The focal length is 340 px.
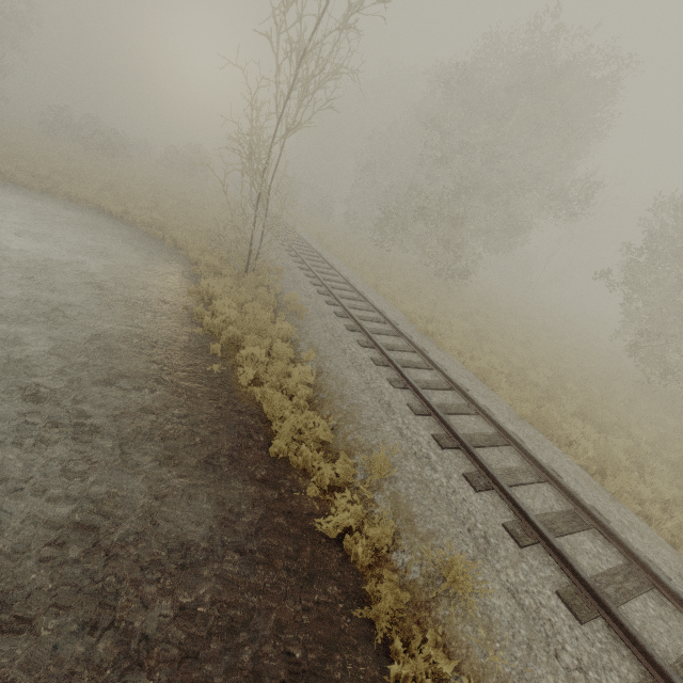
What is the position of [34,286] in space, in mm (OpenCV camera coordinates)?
(-7981, -1430, 8883)

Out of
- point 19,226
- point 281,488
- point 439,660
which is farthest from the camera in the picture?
point 19,226

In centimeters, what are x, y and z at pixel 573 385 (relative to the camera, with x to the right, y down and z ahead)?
(873, 167, 1284)

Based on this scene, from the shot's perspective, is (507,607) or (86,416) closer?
(507,607)

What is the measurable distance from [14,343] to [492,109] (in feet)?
72.5

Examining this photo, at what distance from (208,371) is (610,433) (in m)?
11.9

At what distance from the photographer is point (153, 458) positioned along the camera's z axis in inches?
214

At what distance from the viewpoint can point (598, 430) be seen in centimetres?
1088

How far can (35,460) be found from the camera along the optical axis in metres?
4.86

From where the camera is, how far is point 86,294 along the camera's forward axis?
9.31 metres

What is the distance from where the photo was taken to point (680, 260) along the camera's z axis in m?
14.9

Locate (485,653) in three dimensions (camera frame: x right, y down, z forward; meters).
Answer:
(1.63, 3.55, 3.88)

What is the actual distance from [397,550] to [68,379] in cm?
651

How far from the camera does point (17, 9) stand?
28469 mm

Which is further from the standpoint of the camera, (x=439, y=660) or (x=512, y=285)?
(x=512, y=285)

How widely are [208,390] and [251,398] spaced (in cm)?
90

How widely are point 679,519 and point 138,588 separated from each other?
1049 cm

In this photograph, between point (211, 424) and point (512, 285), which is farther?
point (512, 285)

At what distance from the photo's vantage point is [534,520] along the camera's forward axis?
212 inches

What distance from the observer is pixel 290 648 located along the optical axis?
12.5 ft

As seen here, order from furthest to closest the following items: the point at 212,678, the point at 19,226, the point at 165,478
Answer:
the point at 19,226, the point at 165,478, the point at 212,678
